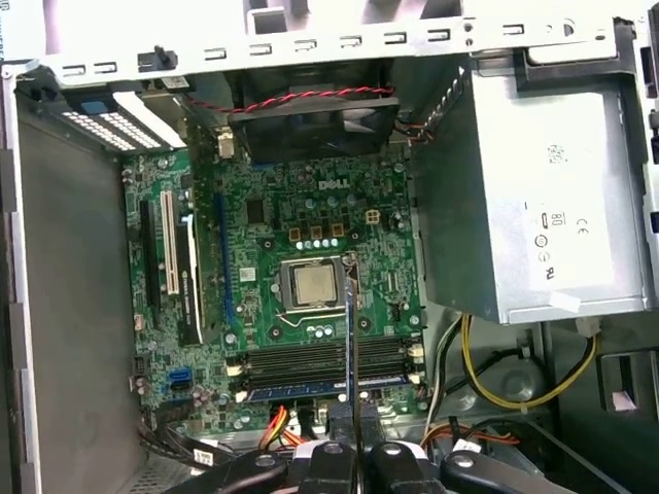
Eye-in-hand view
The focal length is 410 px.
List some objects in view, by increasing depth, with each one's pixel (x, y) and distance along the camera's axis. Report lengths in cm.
black cooling fan: [354, 124]; 25.3 cm
metal computer case: [69, 305]; 26.6 cm
yellow cable: [465, 326]; 32.6 cm
green expansion card: [240, 269]; 34.6 cm

